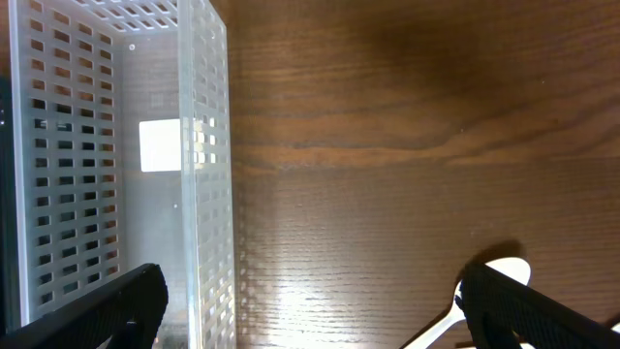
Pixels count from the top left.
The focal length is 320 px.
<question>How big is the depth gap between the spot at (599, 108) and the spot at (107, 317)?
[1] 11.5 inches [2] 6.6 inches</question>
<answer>2</answer>
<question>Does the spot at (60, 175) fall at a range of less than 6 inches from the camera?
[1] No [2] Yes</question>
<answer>1</answer>
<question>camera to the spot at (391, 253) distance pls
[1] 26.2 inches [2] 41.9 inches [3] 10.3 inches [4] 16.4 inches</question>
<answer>3</answer>
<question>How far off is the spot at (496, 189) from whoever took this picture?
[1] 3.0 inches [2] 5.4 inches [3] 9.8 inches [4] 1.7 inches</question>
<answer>3</answer>
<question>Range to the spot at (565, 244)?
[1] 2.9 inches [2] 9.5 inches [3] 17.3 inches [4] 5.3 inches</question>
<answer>2</answer>
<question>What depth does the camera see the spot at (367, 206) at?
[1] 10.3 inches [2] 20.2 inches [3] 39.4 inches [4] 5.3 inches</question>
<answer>1</answer>
